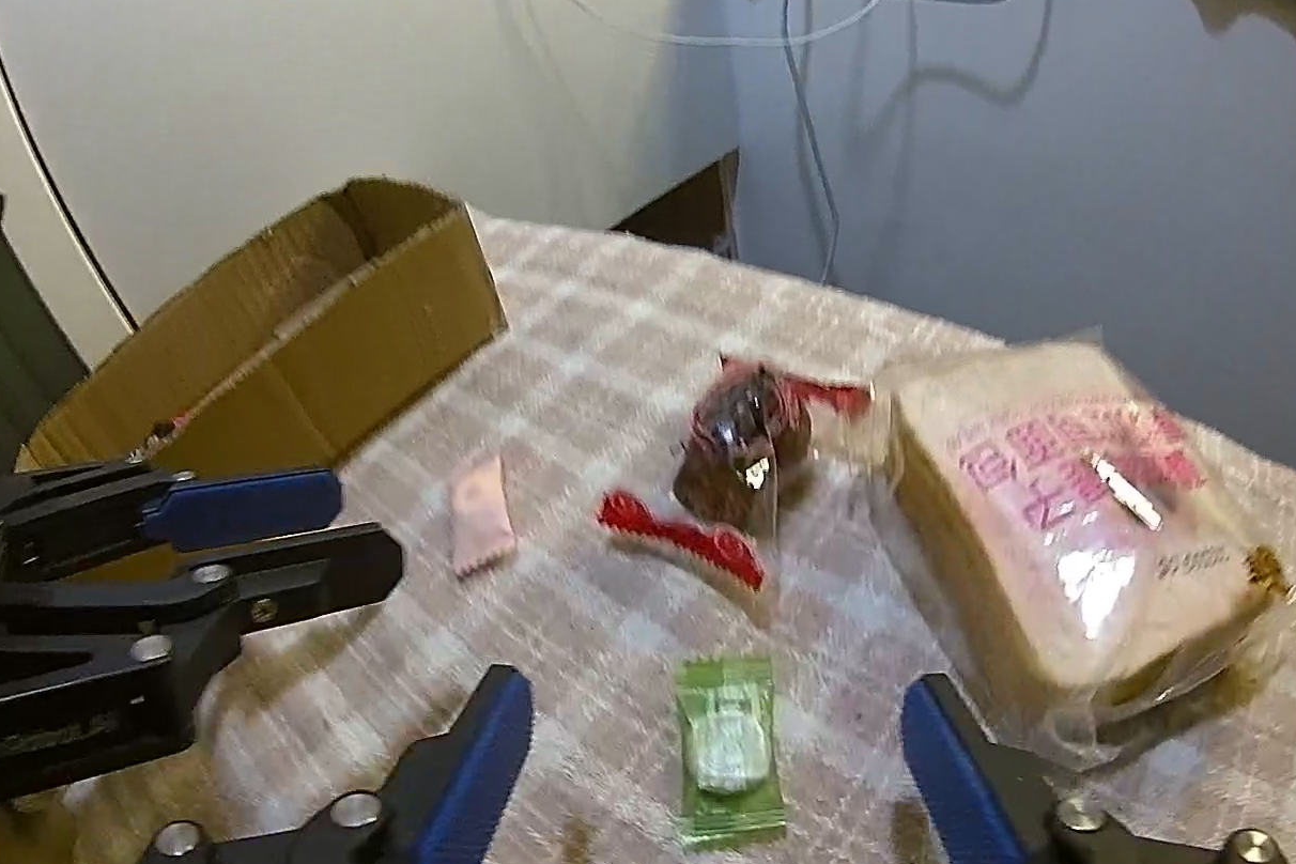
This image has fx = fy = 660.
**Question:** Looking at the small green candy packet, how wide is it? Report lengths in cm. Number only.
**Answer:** 2.2

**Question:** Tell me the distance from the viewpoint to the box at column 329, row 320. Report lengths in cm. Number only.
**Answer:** 20.6

